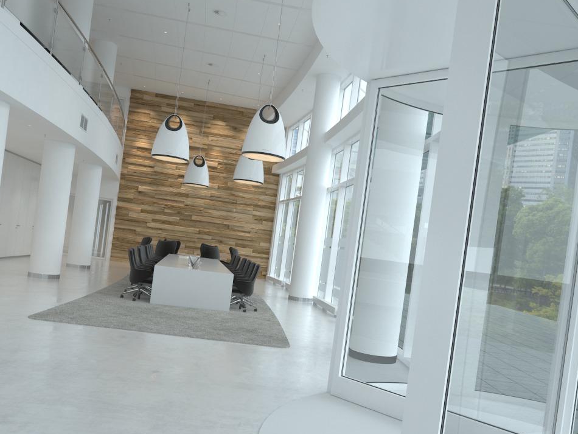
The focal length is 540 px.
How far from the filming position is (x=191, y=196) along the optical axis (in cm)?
2146

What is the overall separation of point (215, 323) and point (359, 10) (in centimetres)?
598

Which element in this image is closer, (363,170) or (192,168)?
(363,170)

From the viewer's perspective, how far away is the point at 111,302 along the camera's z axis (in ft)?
31.3

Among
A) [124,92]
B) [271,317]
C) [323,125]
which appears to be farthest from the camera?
[124,92]

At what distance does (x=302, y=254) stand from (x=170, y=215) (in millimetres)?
8556

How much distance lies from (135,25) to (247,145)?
6.48m

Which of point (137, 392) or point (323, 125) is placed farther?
point (323, 125)

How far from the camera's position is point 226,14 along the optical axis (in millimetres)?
13181

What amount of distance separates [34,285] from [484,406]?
10336 mm

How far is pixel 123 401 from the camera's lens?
4.24m

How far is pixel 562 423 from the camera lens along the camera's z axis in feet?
6.45

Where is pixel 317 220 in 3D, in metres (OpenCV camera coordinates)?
(0.76, 0.10, 14.55)

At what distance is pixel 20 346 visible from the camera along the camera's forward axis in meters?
5.63

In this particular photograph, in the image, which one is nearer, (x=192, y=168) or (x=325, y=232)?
(x=325, y=232)

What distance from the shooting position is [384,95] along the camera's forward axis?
17.4 feet

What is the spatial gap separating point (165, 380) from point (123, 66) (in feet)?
51.1

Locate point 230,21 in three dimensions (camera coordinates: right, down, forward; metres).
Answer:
(-1.43, -4.77, 13.56)

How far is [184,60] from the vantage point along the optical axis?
17.0 meters

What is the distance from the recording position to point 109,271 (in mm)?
16010

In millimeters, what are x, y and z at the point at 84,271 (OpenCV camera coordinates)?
(-5753, 1530, 15171)

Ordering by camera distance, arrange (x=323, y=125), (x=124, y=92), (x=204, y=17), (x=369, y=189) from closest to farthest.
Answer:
1. (x=369, y=189)
2. (x=204, y=17)
3. (x=323, y=125)
4. (x=124, y=92)

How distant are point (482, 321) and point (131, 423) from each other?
2.72m
